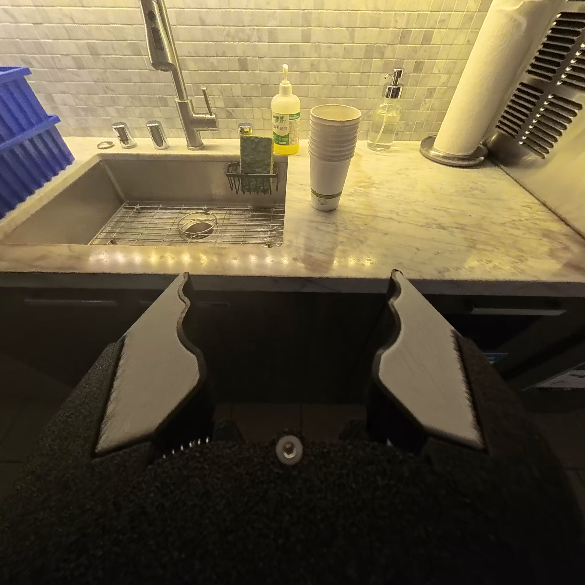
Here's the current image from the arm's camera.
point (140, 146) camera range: 76.5 cm
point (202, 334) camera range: 54.8 cm
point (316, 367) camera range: 69.4 cm
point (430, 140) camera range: 75.3 cm
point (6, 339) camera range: 58.2 cm
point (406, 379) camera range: 7.1 cm
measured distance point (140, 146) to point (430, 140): 89.7 cm
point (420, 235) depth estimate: 48.3 cm
